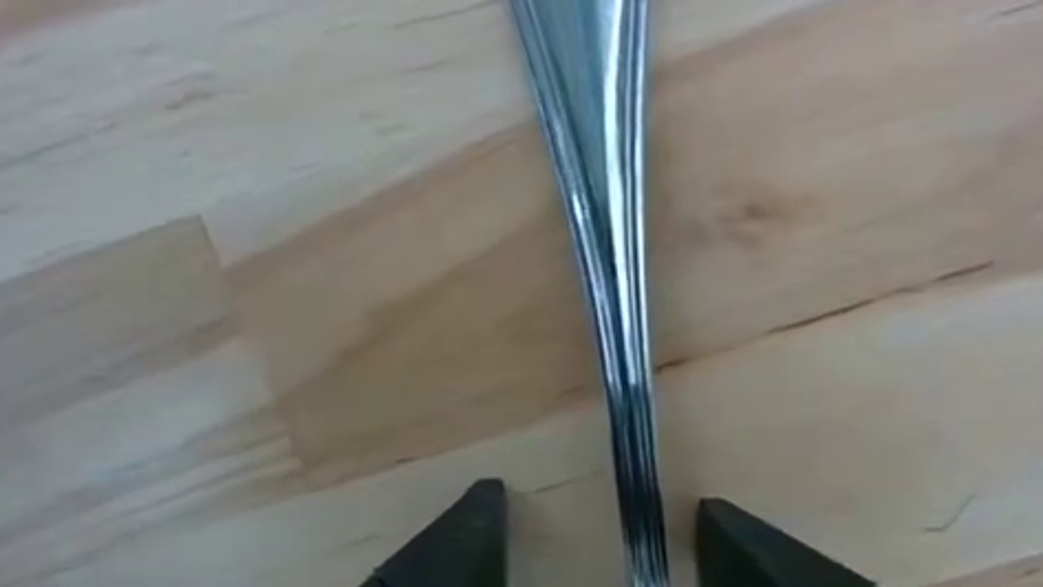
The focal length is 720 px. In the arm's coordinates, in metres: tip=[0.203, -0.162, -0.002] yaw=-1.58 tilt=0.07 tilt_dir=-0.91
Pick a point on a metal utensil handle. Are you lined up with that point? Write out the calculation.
Metal utensil handle: pixel (607, 287)
Spot straight below the gripper: (607, 526)
Error right in the image ~ 0.000 m
Error up in the image ~ 0.036 m
Image right, in the arm's axes = (cos(yaw), sin(yaw)) = (cos(-1.58), sin(-1.58)) = (-0.009, -1.000)
Image up, in the arm's axes = (-sin(yaw), cos(yaw)) = (1.000, -0.009)
Move = error right * image right + error up * image up = 0.000 * (-0.009, -1.000) + 0.036 * (1.000, -0.009) = (0.036, 0.000) m
New position = tip + move = (0.203, -0.162) + (0.036, 0.000) = (0.239, -0.162) m
Length of the move = sqrt(0.036**2 + 0.000**2) = 0.036 m
Lined up (within 0.02 m)? 0.036 >= 0.02, so no
